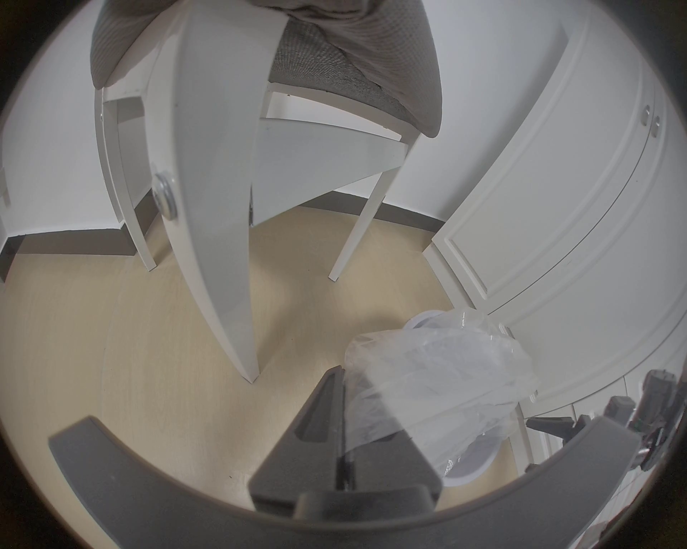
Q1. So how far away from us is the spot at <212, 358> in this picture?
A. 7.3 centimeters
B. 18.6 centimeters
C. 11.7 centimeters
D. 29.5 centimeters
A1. D

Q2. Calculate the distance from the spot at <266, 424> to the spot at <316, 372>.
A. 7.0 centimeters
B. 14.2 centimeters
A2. B

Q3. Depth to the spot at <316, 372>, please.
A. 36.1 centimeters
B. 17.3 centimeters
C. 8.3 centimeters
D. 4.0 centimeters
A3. A

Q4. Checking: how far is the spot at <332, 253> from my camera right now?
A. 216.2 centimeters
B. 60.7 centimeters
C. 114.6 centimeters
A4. B

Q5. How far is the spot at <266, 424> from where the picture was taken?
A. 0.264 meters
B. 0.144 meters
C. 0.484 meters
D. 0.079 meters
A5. A

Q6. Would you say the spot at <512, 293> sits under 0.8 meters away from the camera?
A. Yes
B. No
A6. A

